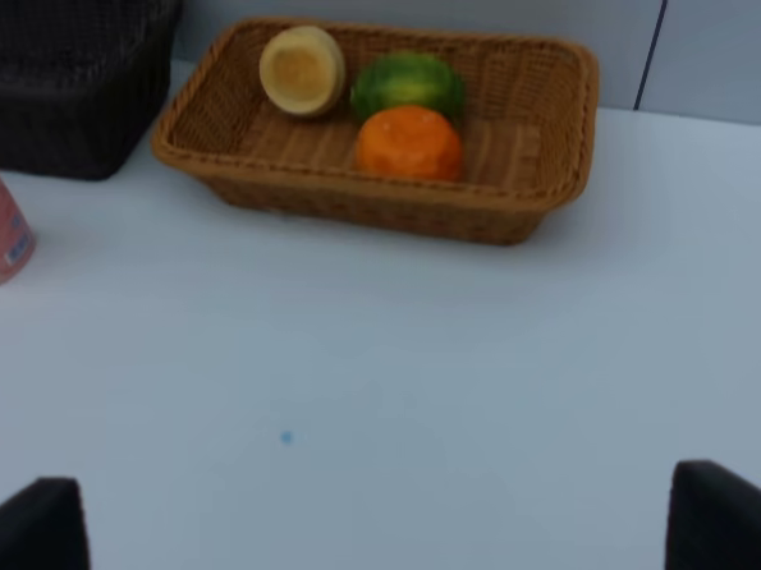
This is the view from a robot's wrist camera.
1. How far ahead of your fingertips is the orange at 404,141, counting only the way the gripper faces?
424 mm
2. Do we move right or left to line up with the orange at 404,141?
Right
